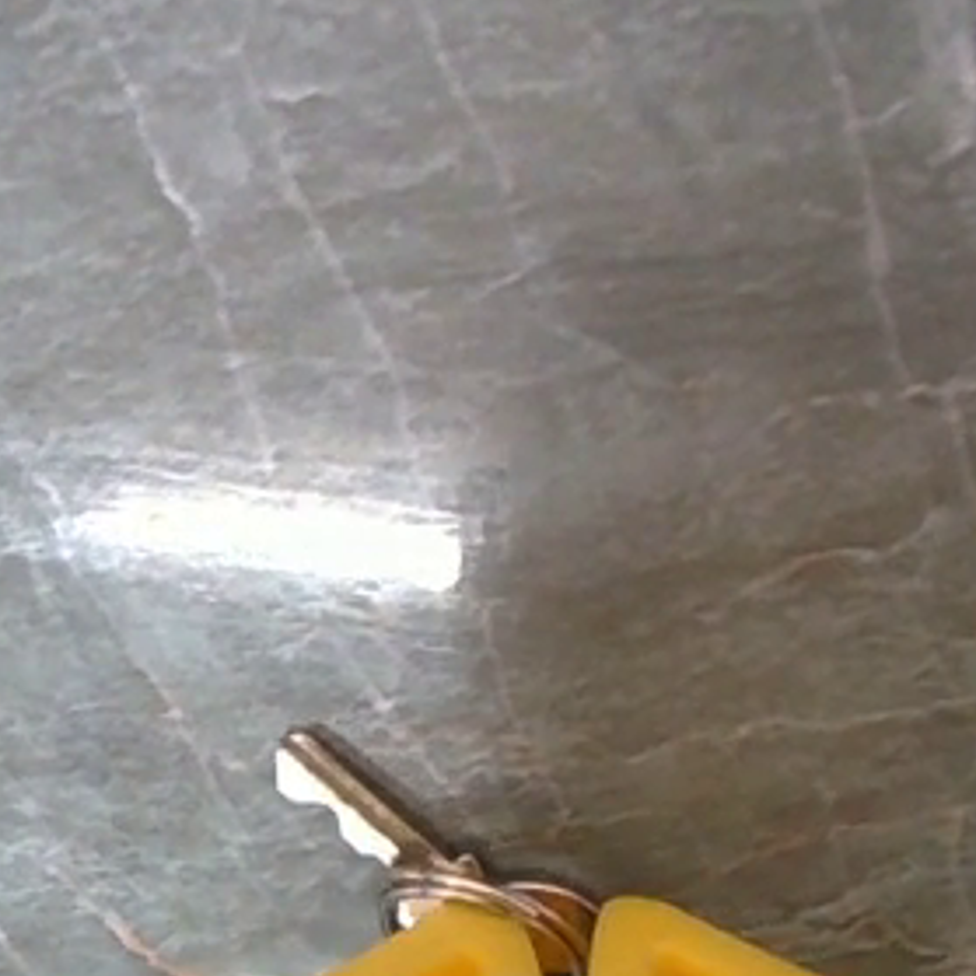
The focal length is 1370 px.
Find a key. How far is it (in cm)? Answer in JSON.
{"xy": [316, 767], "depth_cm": 9.4}
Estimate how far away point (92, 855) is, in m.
0.103
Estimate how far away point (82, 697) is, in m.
0.098
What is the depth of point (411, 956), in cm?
8.2
